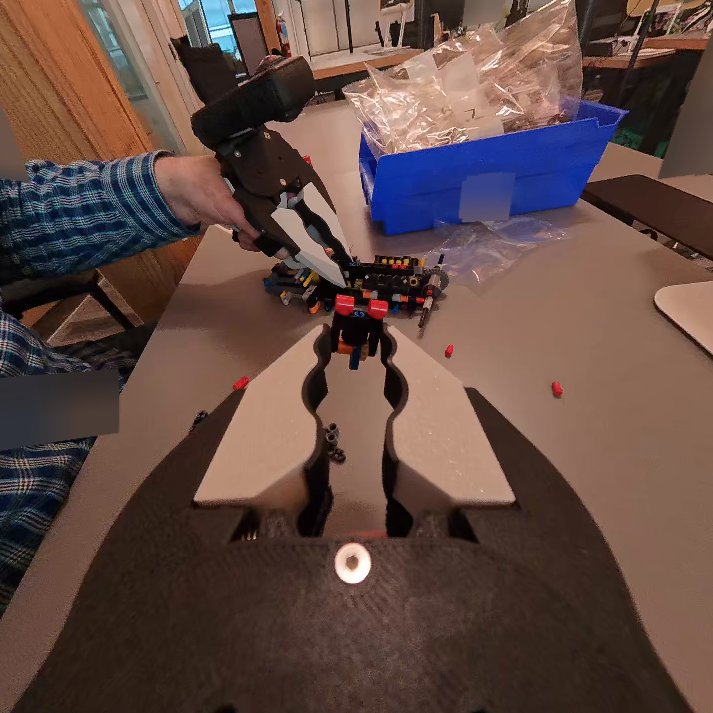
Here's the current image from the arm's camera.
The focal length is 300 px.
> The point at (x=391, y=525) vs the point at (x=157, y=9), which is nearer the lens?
point at (x=391, y=525)
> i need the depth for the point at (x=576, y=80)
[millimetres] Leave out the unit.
349
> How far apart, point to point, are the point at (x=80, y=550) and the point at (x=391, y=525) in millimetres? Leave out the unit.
203
